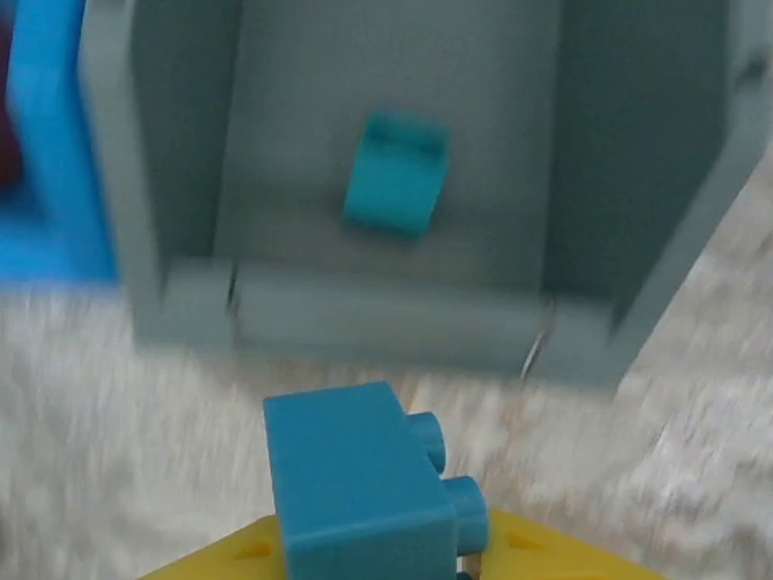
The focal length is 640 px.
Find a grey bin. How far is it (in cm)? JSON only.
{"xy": [391, 318], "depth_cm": 18.6}
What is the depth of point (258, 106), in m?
0.244
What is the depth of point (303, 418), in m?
0.086
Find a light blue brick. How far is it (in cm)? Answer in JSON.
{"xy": [360, 527], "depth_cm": 6.7}
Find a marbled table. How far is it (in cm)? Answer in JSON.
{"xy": [765, 452], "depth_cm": 25.5}
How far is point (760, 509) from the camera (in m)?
0.253
